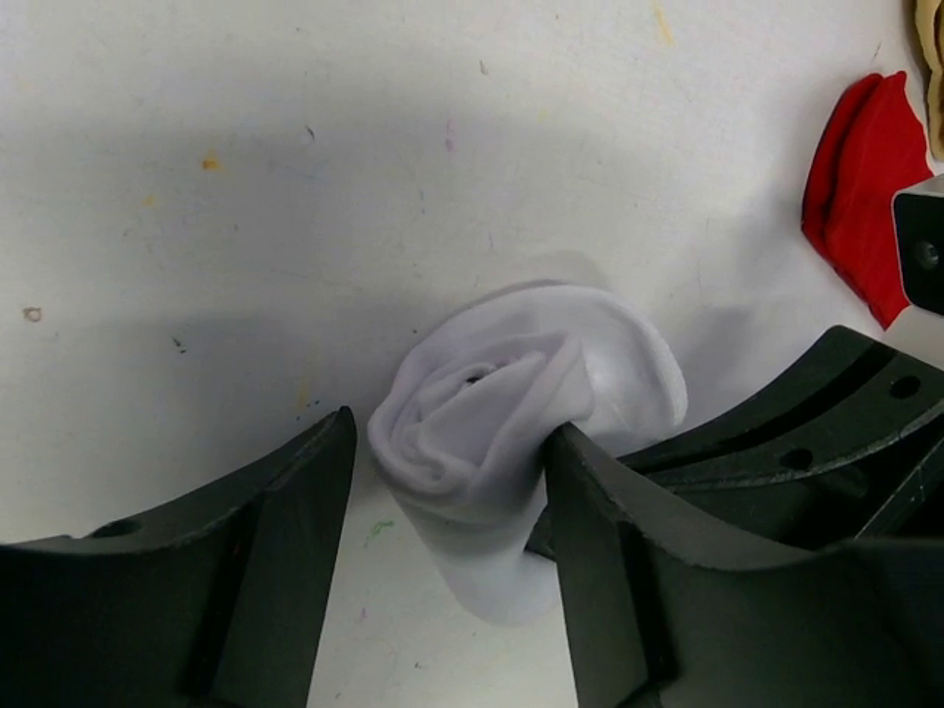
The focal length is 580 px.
**Question:** Which direction, right or left, in the image should the red sock seen at 873,148 be carried to place it onto the white sock seen at 533,360? Return JSON.
**Answer:** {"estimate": "left"}

**Question:** Using a camera frame where z increases straight out from the lens, is the z value of the red sock seen at 873,148 larger than that of the white sock seen at 533,360? Return JSON.
**Answer:** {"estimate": "yes"}

**Question:** To tow the white sock seen at 533,360 farther from the red sock seen at 873,148, which way should the robot drag it, left or right? Return JSON.
**Answer:** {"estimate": "left"}

**Question:** A shout from the camera bounces off each object. Which of the red sock seen at 873,148 or the white sock seen at 533,360 sends its echo back slower? Return JSON.
**Answer:** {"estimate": "the red sock"}

